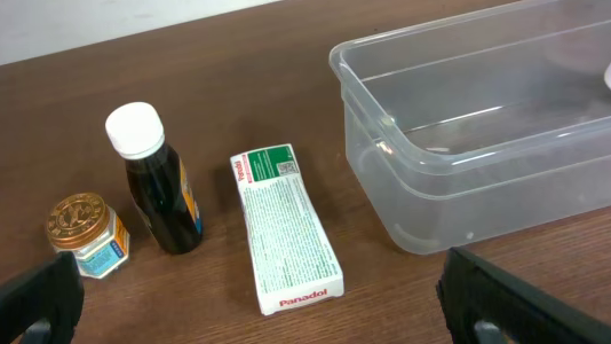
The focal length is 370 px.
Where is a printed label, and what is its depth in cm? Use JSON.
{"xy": [188, 195], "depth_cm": 25.2}
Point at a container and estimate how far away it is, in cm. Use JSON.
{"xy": [487, 116], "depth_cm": 33.6}
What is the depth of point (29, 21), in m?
0.542
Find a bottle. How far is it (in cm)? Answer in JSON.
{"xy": [155, 167], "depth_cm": 22.1}
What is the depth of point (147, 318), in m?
0.239
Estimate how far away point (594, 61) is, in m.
0.328
